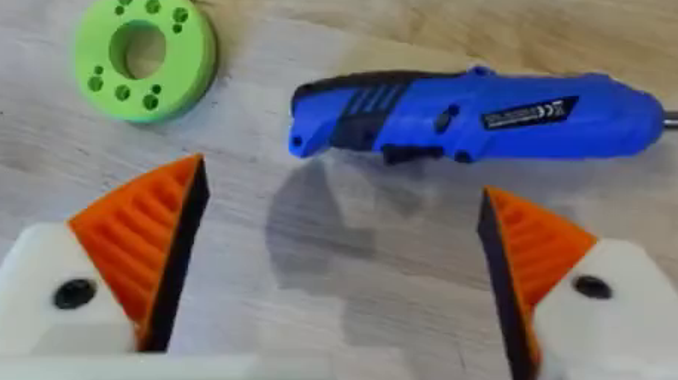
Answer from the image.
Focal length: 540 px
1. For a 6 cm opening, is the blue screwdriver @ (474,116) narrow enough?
Yes.
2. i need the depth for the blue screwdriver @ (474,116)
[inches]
11.3
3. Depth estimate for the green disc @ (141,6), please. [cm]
34.0
